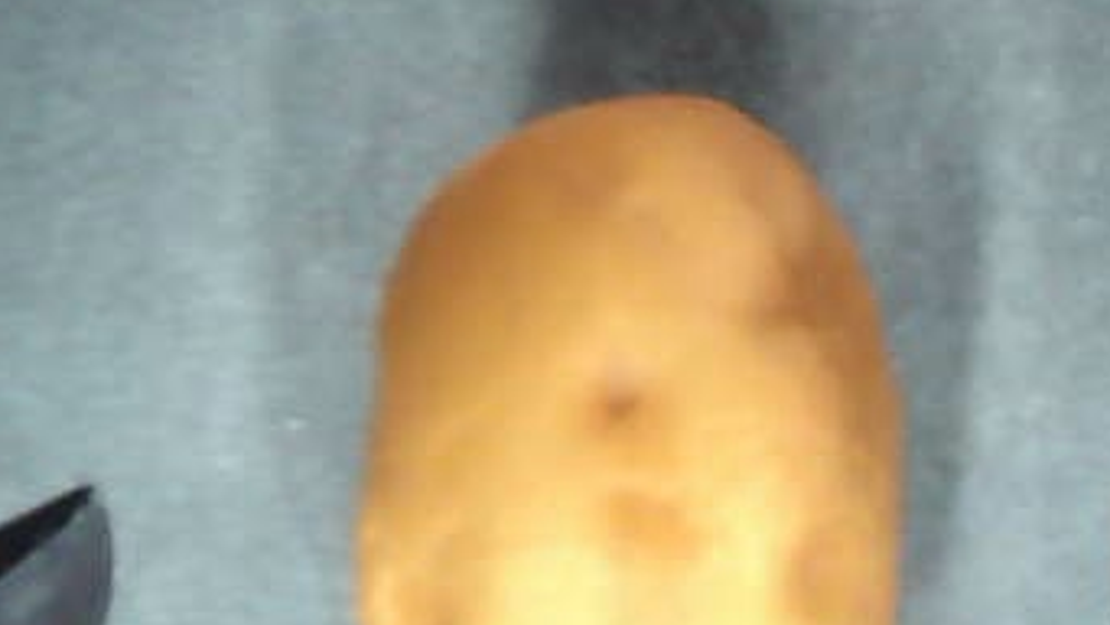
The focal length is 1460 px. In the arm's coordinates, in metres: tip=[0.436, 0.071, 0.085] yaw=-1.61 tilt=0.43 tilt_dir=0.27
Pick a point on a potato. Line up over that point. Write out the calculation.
Potato: pixel (639, 493)
Spot straight below the gripper: (652, 503)
Gap right in the image ≈ -0.001 m
Gap up in the image ≈ 0.001 m
Image right, in the arm's axes = (cos(yaw), sin(yaw)) = (cos(-1.61), sin(-1.61)) = (-0.039, -0.999)
Image up, in the arm's axes = (-sin(yaw), cos(yaw)) = (0.999, -0.039)
Move = gap right · image right + gap up · image up = -0.001 · (-0.039, -0.999) + 0.001 · (0.999, -0.039) = (0.001, 0.001) m
New position = tip + move = (0.436, 0.071) + (0.001, 0.001) = (0.437, 0.072) m
Length of the move = √(0.001² + 0.001²) = 0.001 m
Lined up to begin with (within 0.02 m)? 0.001 < 0.02, so yes
